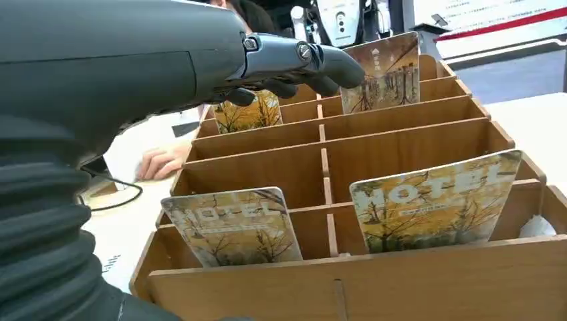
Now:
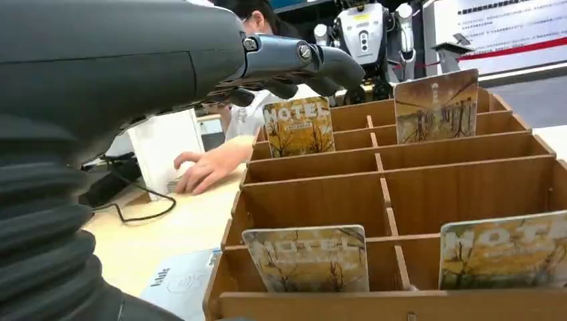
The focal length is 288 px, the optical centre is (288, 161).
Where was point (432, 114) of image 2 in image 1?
[375, 81]
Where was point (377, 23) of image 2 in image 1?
[354, 4]
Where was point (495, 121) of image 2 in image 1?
[439, 87]
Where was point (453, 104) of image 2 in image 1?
[396, 70]
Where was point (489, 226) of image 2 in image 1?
[395, 182]
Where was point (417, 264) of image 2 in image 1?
[351, 231]
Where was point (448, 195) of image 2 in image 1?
[390, 163]
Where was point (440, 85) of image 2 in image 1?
[380, 50]
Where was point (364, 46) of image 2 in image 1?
[342, 28]
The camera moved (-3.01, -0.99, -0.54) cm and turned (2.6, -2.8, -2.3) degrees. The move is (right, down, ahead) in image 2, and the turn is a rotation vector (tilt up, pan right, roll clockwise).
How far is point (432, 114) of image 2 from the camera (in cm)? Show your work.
In image 1: (375, 81)
Lens distortion: small
Without the rotation = (375, 81) rotated by (-2.6, 2.8, 2.3) degrees = (392, 98)
Shift in x = 392 - 432 = -40 px
Pixels from centre = 392 - 288 = 104 px
Depth = (focal length * move right - pixels from centre * move ahead) / shift = (288 * (-3.01) - 104 * (-0.54)) / (-40) = (-866.88 - (-56.16)) / (-40) = -810.72 / (-40) = 20.3 cm
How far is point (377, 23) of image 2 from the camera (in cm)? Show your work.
In image 1: (354, 4)
Lens distortion: small
Without the rotation = (354, 4) rotated by (-2.6, 2.8, 2.3) degrees = (373, 22)
Shift in x = 373 - 377 = -4 px, too small to triangulate
Depth by eye: about 189.6 cm
